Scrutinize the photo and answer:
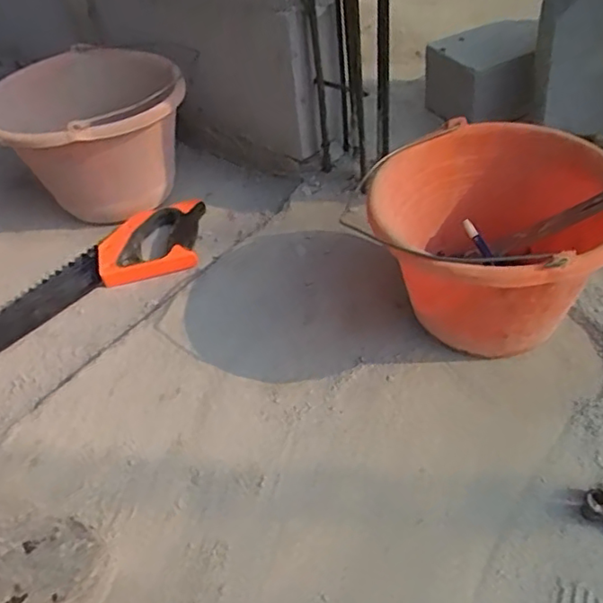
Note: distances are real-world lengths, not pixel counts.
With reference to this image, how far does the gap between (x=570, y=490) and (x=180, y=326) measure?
1.469ft

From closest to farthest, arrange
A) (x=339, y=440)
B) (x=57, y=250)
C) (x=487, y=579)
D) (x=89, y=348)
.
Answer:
(x=487, y=579), (x=339, y=440), (x=89, y=348), (x=57, y=250)

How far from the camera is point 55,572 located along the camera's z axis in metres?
0.48

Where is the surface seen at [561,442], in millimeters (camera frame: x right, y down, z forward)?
(241, 131, 552)

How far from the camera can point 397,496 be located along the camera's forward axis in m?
0.54

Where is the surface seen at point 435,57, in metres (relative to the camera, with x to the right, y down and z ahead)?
(0.217, -0.393, 0.994)

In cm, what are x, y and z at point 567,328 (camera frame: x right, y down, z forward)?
(28.5, 2.9, 64.1)

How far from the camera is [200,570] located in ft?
1.69

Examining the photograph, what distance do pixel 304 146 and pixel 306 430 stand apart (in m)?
0.45

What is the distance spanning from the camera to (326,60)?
84.2 centimetres

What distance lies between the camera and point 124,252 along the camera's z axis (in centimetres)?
83.0

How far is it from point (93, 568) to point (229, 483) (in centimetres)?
13.3

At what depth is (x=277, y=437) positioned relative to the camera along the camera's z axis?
59.9 cm

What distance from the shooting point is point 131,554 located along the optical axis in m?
0.53

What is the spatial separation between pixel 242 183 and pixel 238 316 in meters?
0.31

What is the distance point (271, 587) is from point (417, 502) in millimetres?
142

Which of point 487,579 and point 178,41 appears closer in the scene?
point 487,579

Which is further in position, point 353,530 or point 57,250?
point 57,250

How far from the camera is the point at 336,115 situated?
91.1 cm

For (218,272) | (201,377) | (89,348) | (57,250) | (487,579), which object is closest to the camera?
(487,579)

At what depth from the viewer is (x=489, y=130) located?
65.2cm

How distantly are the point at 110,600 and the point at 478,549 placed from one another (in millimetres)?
302

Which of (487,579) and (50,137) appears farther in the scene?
(50,137)
